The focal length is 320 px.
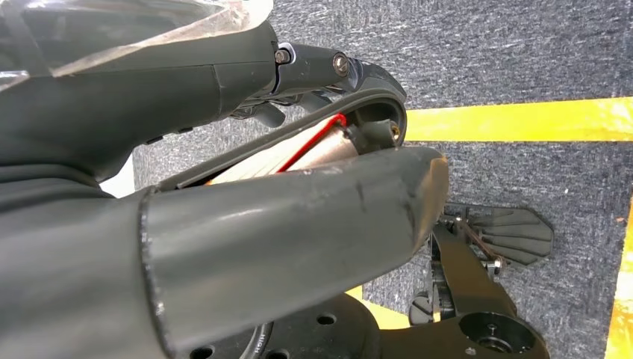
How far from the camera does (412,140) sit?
0.759m
